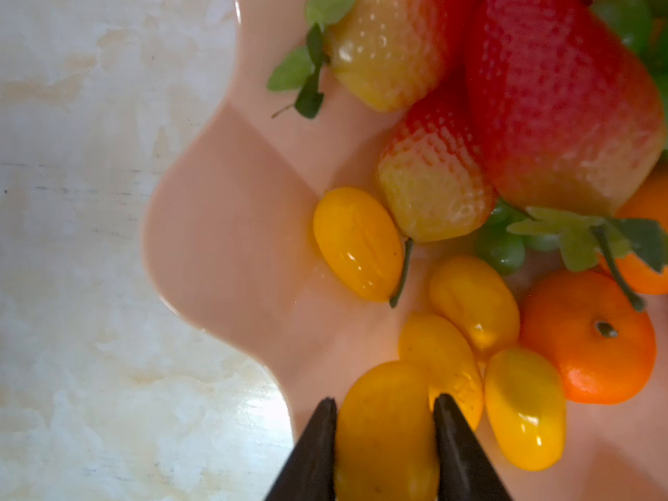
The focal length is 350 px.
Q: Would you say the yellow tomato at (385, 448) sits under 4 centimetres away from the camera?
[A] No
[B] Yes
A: A
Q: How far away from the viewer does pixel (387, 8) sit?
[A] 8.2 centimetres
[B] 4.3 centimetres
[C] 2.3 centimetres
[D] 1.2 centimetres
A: A
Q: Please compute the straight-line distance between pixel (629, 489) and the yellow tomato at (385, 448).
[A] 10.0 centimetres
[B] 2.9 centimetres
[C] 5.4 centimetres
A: A
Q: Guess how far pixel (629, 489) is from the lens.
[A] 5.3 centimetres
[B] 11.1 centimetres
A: B
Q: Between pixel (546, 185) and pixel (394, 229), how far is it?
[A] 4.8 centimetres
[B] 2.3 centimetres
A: A
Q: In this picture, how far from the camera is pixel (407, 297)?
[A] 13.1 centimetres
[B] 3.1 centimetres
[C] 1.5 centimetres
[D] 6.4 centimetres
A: A
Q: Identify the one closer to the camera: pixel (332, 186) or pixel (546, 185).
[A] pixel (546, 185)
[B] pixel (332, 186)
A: A
